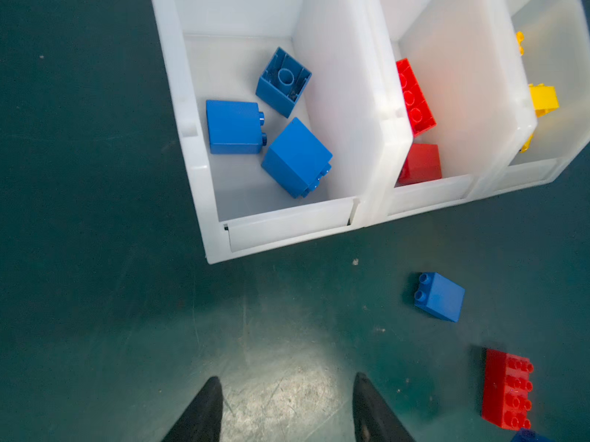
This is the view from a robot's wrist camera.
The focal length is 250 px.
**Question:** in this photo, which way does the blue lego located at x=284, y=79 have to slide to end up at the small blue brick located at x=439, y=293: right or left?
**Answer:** Right

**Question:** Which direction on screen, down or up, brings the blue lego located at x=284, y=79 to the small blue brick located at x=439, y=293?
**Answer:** Down

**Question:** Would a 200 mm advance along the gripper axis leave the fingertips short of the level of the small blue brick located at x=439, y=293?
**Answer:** No

